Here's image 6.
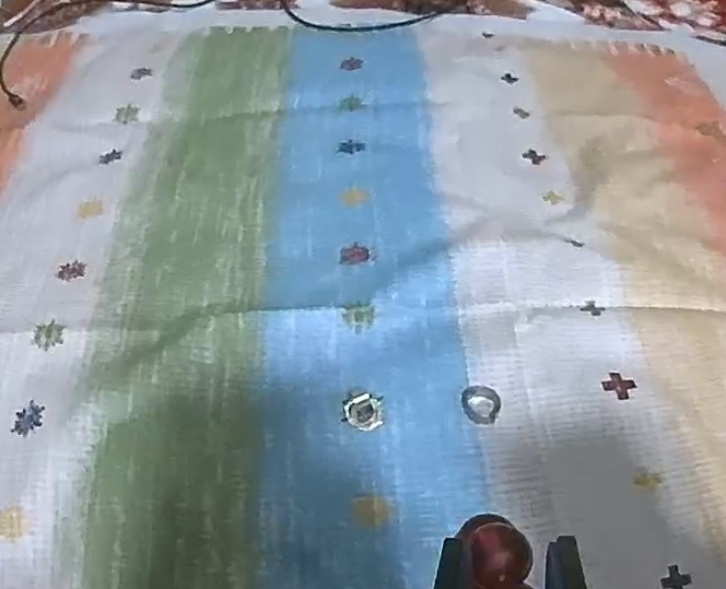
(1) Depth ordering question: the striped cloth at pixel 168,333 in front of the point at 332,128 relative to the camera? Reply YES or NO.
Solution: YES
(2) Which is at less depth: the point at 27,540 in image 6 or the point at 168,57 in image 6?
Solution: The point at 27,540 in image 6
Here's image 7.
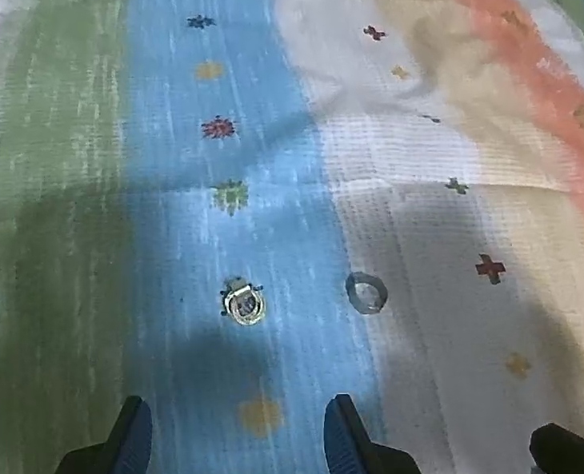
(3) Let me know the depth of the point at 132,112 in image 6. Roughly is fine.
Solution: 53 cm
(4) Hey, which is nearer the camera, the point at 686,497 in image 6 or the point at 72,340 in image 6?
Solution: The point at 686,497 in image 6
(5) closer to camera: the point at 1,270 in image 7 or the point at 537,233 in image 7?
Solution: The point at 1,270 in image 7
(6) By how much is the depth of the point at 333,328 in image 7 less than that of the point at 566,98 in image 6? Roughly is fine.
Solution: 33 cm
